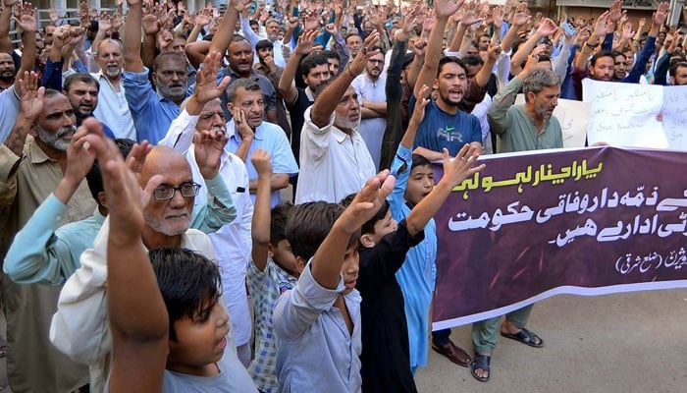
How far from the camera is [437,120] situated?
389 centimetres

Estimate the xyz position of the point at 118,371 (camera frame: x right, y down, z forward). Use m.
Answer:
(-0.46, 0.35, 1.23)

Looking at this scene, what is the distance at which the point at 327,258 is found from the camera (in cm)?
170

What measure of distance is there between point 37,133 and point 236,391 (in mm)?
1884

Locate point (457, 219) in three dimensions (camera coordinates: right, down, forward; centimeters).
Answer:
(64, 13, 342)

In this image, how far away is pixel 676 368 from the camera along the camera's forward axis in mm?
3605

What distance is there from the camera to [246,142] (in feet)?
10.8

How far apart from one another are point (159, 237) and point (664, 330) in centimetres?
350

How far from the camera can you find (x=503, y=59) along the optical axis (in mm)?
5824

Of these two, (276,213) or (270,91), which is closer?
(276,213)

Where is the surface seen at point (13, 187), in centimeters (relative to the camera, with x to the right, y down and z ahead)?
(-146, -4, 268)

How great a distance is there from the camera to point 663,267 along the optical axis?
4023mm

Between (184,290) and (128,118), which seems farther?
(128,118)

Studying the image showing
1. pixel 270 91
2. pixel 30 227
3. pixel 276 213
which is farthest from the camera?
pixel 270 91

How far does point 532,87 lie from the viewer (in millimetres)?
3953

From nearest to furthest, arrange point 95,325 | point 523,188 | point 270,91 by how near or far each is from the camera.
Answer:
point 95,325
point 523,188
point 270,91

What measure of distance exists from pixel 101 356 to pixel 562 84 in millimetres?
6102

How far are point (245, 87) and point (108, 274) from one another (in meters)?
2.65

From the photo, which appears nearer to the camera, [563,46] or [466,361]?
[466,361]

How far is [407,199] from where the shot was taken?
120 inches

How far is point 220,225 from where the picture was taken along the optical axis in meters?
2.46

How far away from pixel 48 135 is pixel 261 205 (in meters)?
1.18

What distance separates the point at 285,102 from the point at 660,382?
3.39 metres
